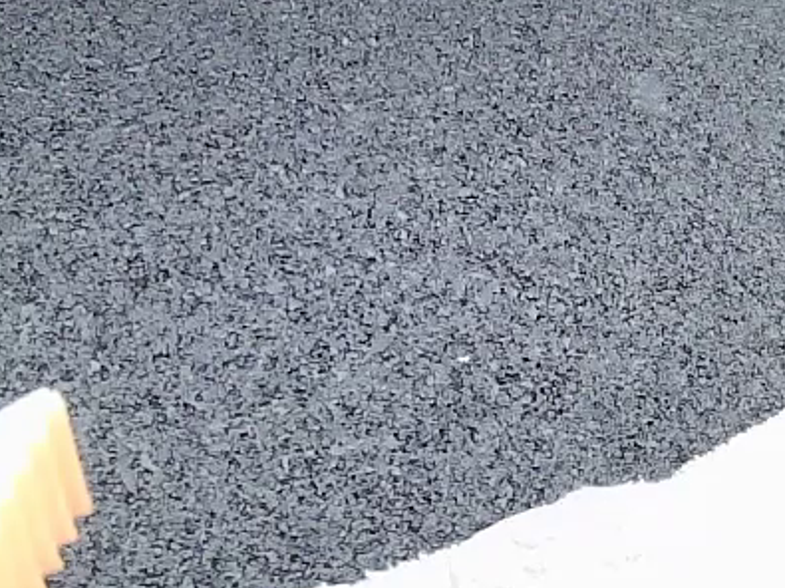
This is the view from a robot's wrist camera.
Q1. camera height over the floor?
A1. 19.6cm.

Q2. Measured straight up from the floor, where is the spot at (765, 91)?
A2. 0.0cm.

